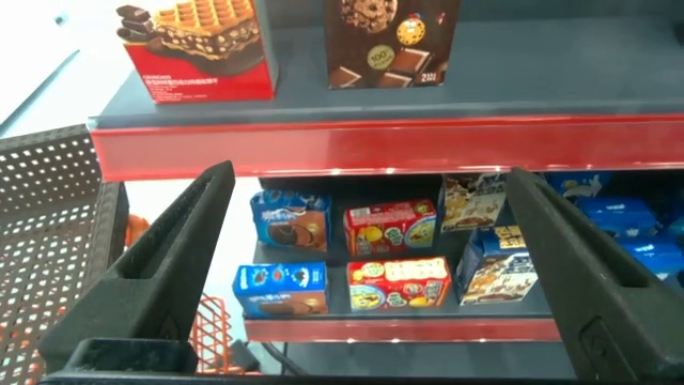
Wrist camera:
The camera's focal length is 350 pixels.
From the lens, the spot at pixel (183, 30) is about 8.9 inches away.
For the spot at pixel (635, 41) versus the spot at pixel (174, 267), closer to the camera is the spot at pixel (174, 267).
Along the camera's viewing axis, the spot at pixel (470, 283) is 20.3 inches out.
Measured from the camera, the spot at pixel (186, 250) is 3.6 inches away.
